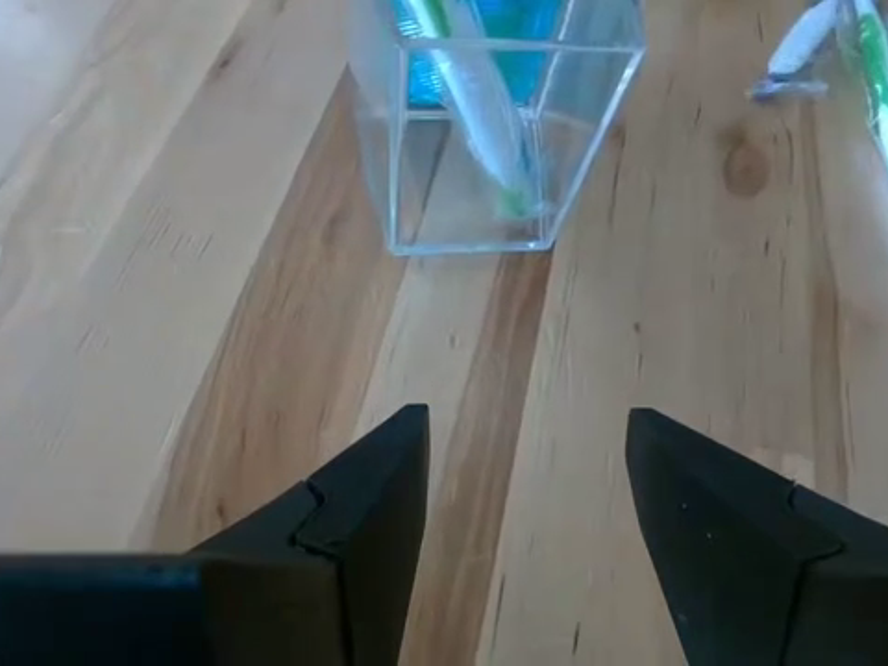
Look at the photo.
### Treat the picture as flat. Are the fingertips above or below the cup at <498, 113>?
Below.

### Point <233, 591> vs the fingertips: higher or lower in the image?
Lower.

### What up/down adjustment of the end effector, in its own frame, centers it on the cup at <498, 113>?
Up 57 millimetres.

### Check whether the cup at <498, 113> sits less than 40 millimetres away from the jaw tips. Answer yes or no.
No.

